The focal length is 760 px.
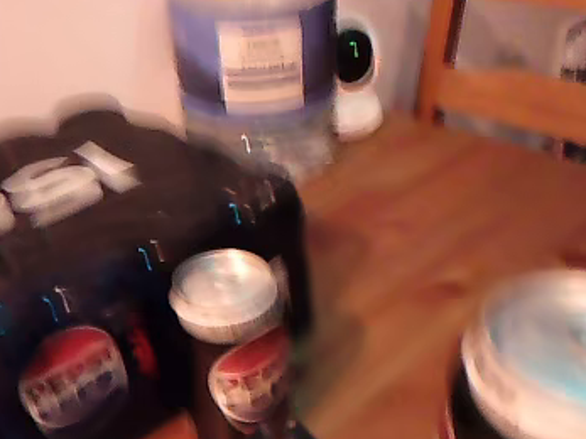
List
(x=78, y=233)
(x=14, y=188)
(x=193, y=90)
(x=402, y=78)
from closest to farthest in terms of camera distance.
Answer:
(x=78, y=233) → (x=14, y=188) → (x=193, y=90) → (x=402, y=78)

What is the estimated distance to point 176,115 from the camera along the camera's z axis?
76.9cm

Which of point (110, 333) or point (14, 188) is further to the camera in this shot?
point (14, 188)

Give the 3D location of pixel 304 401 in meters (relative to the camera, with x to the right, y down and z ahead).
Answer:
(0.008, 0.117, 0.488)

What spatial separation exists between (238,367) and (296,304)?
13.1 cm

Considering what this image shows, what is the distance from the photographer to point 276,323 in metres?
0.412

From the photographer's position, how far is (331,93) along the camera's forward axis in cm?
73.8

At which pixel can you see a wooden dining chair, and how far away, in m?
(581,44), 1.436 m

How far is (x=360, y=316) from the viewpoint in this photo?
0.563m

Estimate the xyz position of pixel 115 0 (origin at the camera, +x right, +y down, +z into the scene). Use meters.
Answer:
(-0.155, -0.190, 0.678)

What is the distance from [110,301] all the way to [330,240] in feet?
0.913

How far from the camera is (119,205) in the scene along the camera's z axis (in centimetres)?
48.1

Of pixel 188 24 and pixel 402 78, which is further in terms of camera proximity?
pixel 402 78

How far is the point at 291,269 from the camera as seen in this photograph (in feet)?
1.679

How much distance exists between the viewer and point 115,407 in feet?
1.416

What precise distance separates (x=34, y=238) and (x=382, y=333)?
249 millimetres

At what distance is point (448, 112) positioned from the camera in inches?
37.40

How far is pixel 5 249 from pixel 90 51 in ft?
0.934
